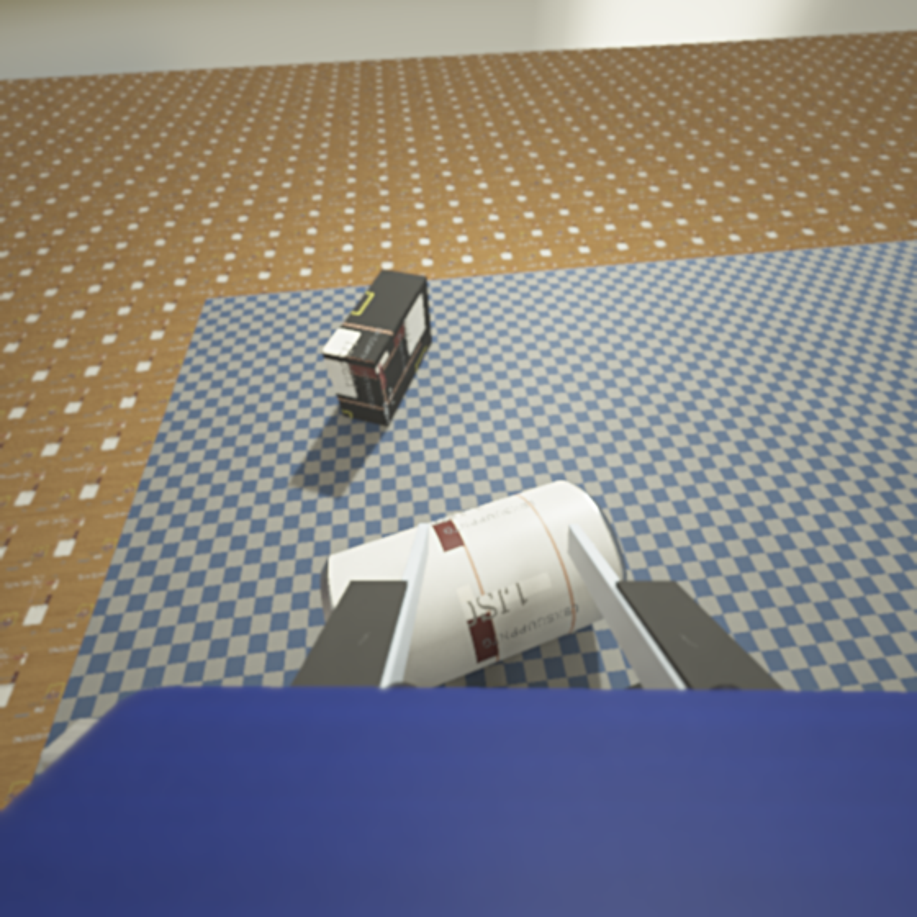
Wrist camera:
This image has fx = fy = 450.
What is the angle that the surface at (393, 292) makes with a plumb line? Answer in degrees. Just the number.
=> 90
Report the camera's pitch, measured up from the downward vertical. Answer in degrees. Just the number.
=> 36
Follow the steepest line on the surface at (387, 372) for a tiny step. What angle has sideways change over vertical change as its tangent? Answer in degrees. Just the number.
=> 0
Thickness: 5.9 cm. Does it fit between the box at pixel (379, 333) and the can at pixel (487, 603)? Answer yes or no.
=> Yes
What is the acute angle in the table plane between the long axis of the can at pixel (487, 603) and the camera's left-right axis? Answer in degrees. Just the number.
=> 20
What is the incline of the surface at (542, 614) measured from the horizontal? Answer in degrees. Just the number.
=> 56
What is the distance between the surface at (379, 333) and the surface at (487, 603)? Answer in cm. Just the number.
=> 17.6
